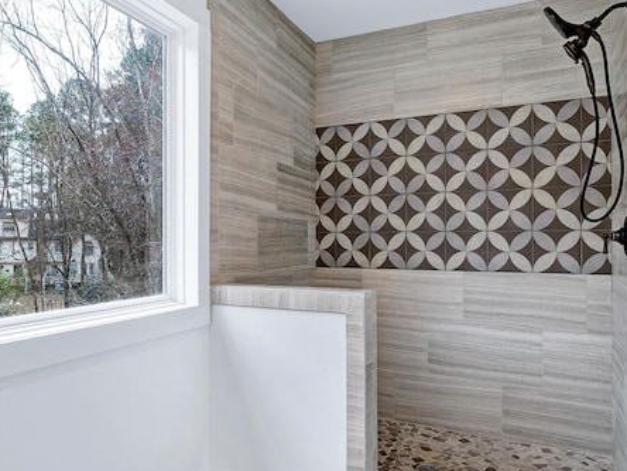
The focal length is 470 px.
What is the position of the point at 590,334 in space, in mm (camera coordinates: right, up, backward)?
(1419, -507, -2354)

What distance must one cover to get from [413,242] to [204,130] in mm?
1386

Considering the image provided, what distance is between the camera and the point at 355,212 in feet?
9.56

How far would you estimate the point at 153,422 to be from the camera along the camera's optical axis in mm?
1743

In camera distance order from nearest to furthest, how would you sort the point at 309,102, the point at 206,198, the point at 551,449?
the point at 206,198
the point at 551,449
the point at 309,102

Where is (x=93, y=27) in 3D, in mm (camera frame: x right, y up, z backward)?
(-796, 751, -1718)

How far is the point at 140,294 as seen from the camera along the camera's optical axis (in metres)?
1.87

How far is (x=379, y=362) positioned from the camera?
282cm

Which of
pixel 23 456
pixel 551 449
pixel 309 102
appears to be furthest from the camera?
pixel 309 102

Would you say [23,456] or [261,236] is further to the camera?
[261,236]

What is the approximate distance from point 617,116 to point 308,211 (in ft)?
5.52

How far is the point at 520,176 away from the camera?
2.52 meters

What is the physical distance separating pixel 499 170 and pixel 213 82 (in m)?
1.57

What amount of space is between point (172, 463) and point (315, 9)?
2346 mm

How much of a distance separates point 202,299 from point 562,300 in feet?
6.02

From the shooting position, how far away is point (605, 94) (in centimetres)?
236

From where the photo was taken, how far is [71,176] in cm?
162

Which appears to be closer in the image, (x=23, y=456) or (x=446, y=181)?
(x=23, y=456)

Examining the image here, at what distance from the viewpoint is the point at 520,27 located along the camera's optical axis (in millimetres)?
2513

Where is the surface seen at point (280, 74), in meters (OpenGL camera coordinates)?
(-0.18, 0.89, -2.62)

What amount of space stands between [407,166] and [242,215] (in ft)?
3.54

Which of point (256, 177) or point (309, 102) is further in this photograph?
point (309, 102)

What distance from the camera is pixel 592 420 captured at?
2.33 m
